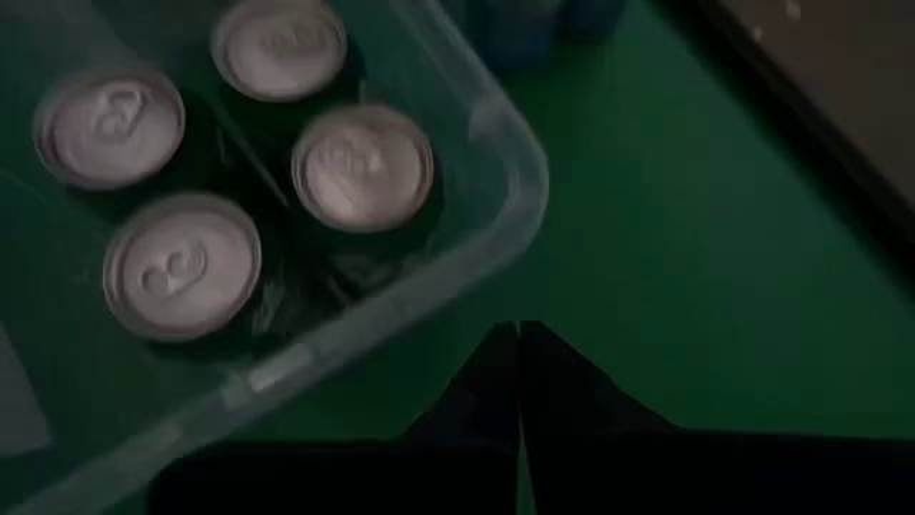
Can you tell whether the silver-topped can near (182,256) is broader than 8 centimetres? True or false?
False.
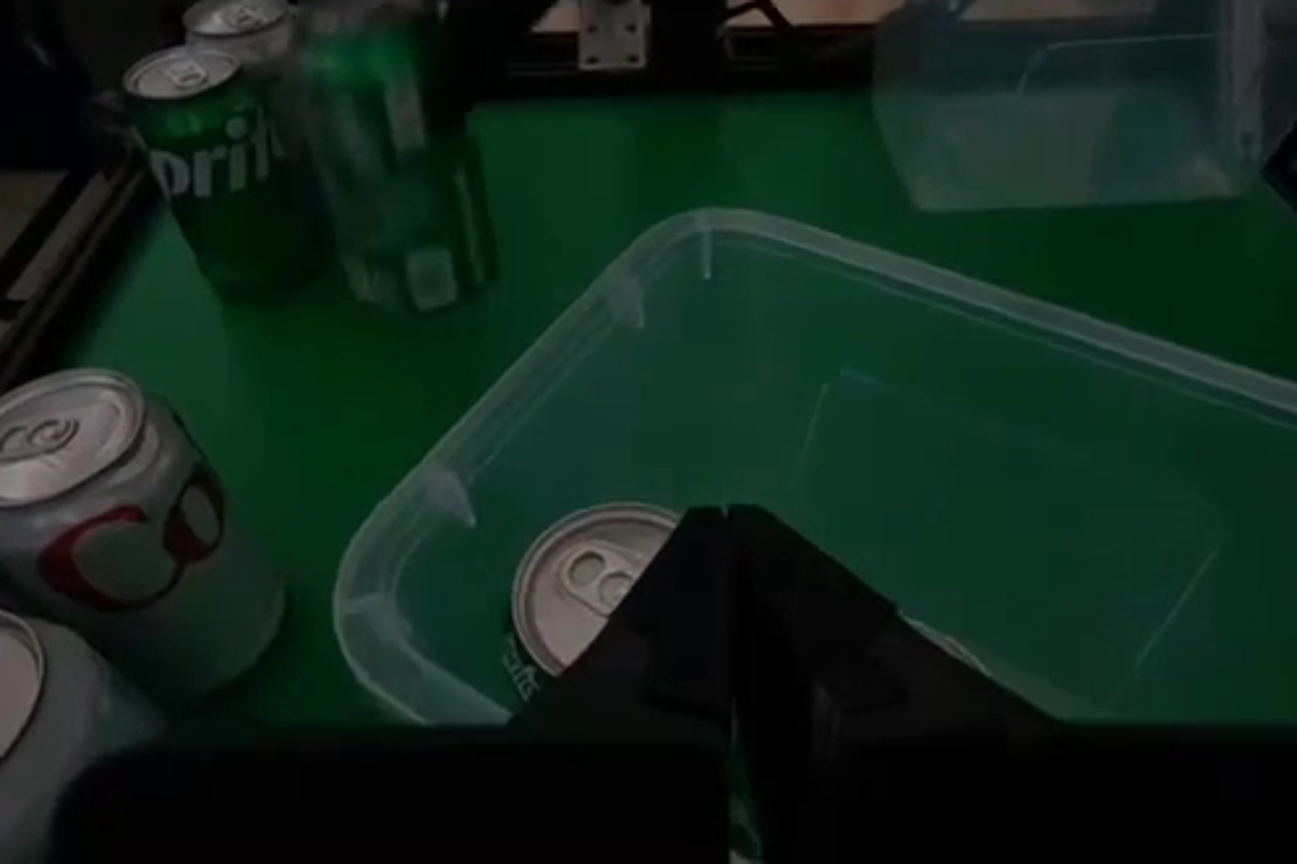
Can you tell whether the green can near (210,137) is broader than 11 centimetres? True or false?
False.
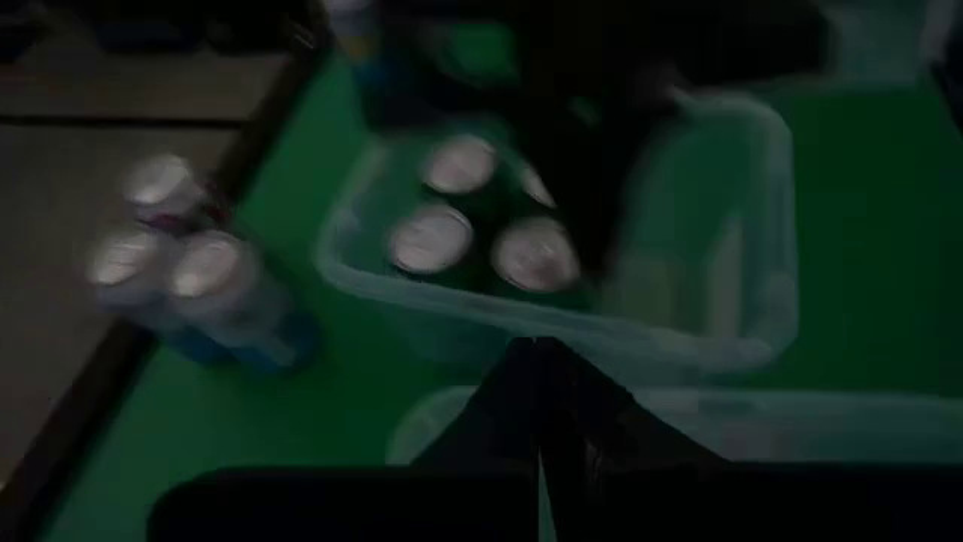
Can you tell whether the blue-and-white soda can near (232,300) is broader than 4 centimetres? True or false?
True.
